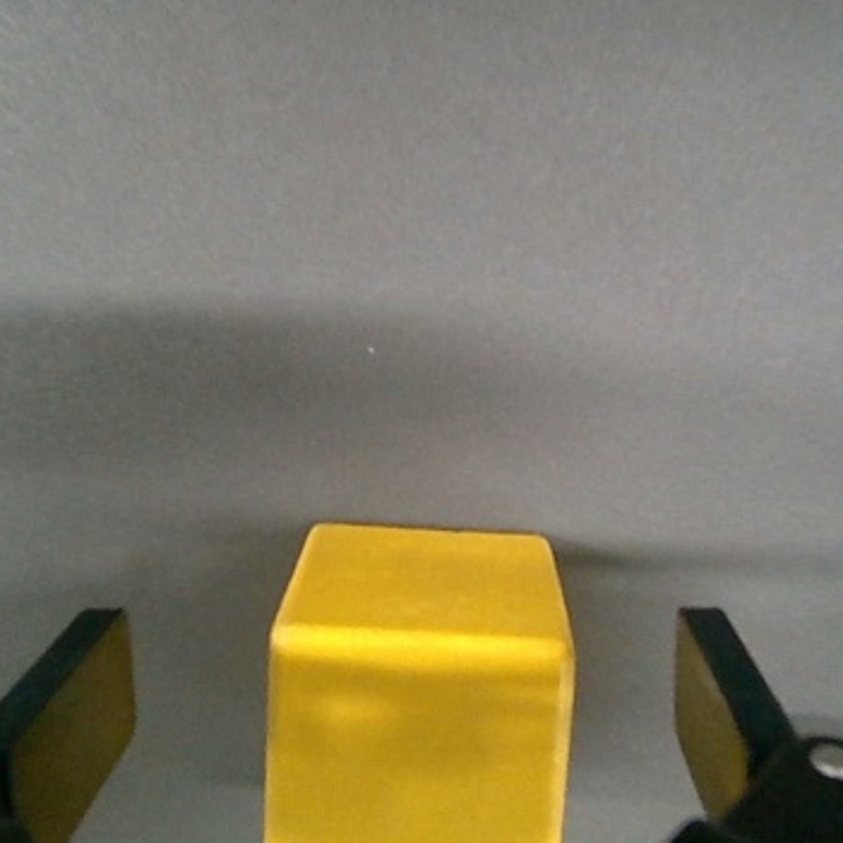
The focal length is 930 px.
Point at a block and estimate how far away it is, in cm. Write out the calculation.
Position in the image: (421, 707)
Opposite edges: (267, 703), (572, 713)
Apparent span = √((572 − 267)² + (713 − 703)²) = 305 px
Real span ≈ 4.8 cm
Depth = focal length × real span / apparent span = 930 × 4.8 / 305 = 14.6 cm
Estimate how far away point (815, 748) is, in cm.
10.7
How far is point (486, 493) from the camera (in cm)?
19.5
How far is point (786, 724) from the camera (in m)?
0.115
